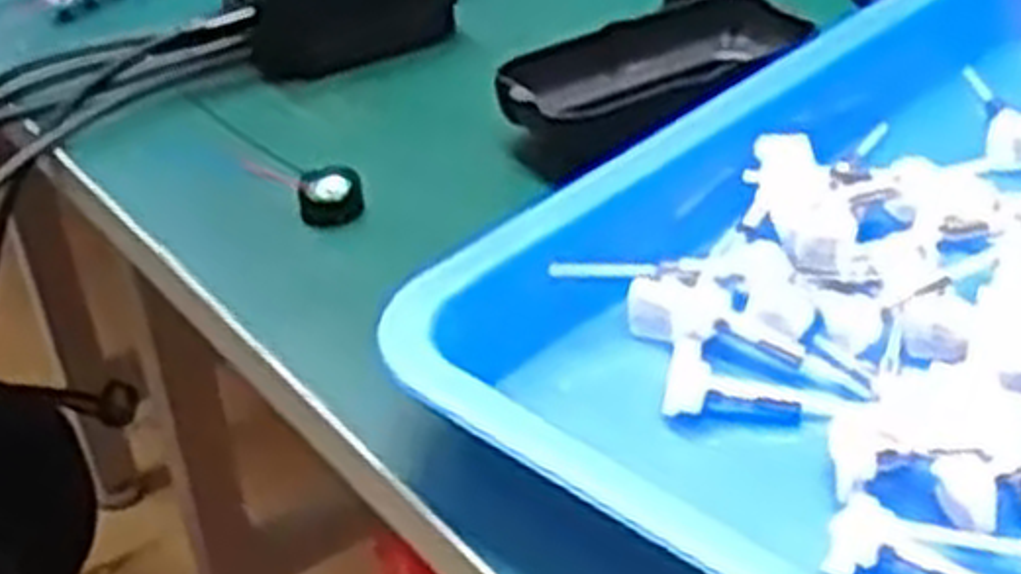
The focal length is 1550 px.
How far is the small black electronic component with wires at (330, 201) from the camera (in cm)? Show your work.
Edges: (296, 197), (364, 197)
True span ≈ 2.2 cm
Span in pixels = 364 - 296 = 68 px
Depth = focal length × true span / span in pixels = 1550 × 2.2 / 68 = 50.1 cm
